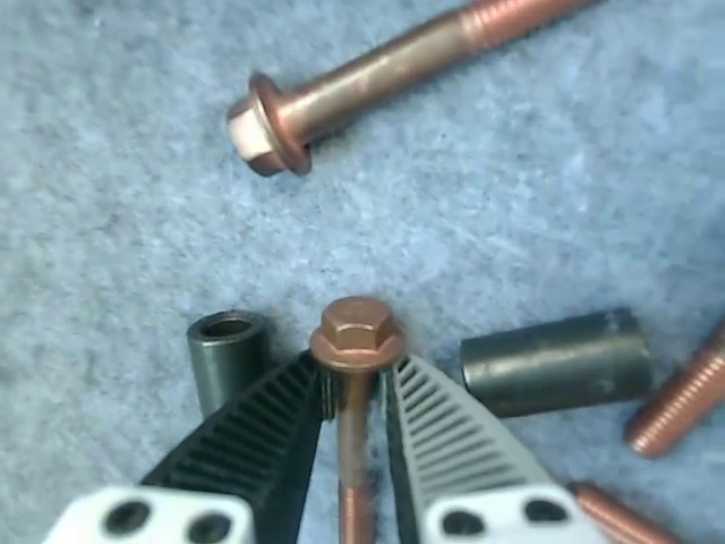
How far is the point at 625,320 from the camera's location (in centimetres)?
9.7

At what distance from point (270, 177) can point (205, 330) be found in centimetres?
3.8

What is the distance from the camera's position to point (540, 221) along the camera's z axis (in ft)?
0.332

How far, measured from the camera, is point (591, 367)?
96 millimetres

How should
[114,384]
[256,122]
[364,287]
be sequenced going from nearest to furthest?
1. [256,122]
2. [364,287]
3. [114,384]

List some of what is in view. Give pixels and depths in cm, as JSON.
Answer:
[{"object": "copper bolt", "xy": [357, 337], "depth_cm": 10.4}, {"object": "loose bolt", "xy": [374, 81], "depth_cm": 8.8}, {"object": "standing sleeve", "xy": [227, 358], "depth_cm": 10.9}]

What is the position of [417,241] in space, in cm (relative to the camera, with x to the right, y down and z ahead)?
(1.1, -0.6, 10.7)

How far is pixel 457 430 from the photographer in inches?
3.59

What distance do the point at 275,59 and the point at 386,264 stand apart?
46mm

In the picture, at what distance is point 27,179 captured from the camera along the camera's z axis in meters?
0.116

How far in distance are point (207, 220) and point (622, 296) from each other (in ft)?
0.292

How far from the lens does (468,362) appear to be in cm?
10.3

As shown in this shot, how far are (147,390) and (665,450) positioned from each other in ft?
0.404

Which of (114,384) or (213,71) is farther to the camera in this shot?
(114,384)

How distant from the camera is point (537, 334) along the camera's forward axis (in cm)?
10.2

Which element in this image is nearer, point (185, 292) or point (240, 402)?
point (240, 402)

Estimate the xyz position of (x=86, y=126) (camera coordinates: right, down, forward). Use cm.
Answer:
(-5.9, -3.1, 10.9)

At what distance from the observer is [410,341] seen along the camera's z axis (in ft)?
0.379
